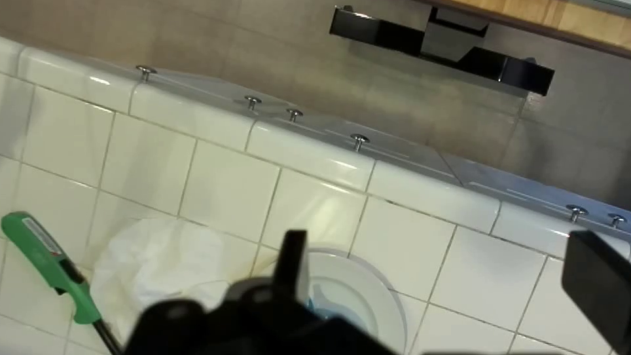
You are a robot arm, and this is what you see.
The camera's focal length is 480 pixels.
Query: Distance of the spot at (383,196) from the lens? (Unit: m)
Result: Roughly 0.571 meters
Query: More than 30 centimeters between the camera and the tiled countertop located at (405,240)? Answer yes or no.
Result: Yes
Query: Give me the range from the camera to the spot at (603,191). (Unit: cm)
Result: Roughly 137.7 centimeters
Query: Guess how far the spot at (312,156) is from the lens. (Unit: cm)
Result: Roughly 58.1 centimeters
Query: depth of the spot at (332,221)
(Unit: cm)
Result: Roughly 58.7 centimeters
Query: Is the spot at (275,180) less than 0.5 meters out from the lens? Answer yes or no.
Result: No
